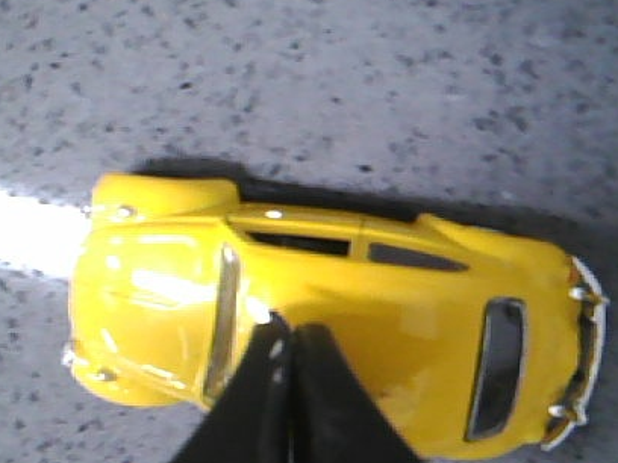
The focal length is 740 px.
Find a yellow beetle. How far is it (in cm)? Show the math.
Position in the image: (468, 327)
Endpoints: (74, 274), (598, 364)
Size in the image = √((598 - 74)² + (364 - 274)²) = 532 px
Real size ≈ 9.4 cm
Distance from the camera = focal length · real size / size in the image = 740 · 9.4 / 532 = 13.1 cm
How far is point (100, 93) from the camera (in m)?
0.151
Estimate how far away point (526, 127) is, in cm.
14.5
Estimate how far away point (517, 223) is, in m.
0.147
